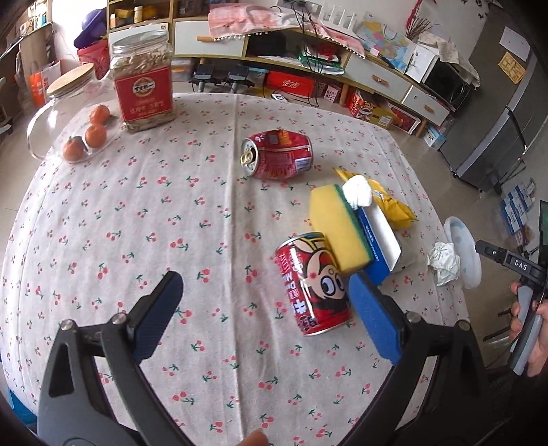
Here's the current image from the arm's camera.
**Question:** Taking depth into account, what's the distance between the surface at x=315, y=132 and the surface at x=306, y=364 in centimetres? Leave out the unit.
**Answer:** 34.8

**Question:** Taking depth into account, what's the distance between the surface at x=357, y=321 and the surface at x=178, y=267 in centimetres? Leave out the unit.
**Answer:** 19.5

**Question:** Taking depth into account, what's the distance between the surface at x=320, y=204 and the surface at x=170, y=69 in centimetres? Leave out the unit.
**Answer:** 26.7

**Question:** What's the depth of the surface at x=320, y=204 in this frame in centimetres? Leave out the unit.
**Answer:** 19.8

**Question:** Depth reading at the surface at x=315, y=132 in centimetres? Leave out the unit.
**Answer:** 34.9

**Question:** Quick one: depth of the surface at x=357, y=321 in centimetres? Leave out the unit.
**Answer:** 19.3

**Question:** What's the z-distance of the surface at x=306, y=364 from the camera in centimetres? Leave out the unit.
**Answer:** 16.2

